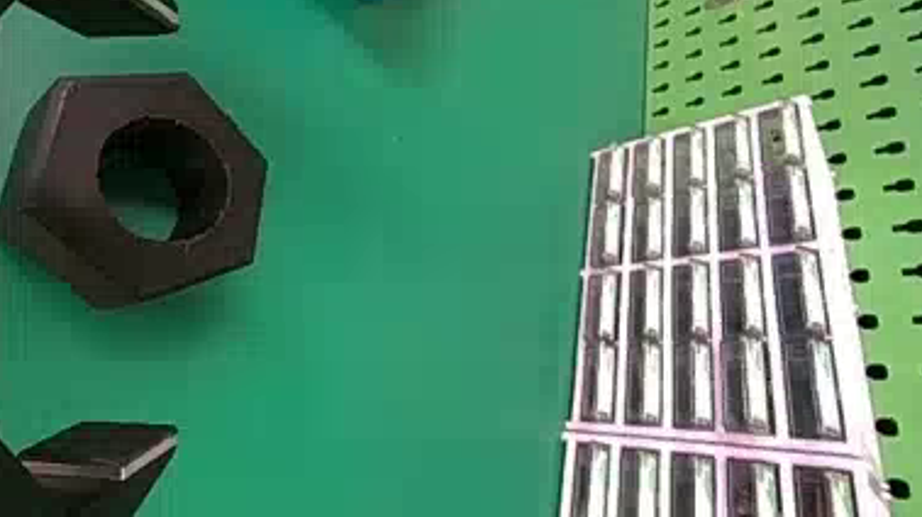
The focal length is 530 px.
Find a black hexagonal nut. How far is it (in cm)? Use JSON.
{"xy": [150, 120], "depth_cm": 21.1}
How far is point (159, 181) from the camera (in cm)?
25.2
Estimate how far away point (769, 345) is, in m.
0.423
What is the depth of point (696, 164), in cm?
54.0
